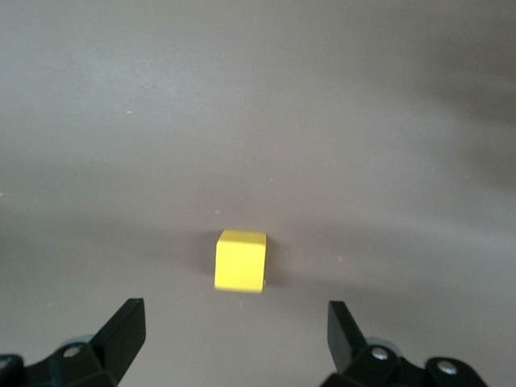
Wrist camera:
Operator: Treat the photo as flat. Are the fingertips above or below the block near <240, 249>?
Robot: below
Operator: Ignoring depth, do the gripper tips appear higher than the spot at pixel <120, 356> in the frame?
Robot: yes
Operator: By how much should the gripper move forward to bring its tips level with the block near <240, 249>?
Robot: roughly 0.148 metres
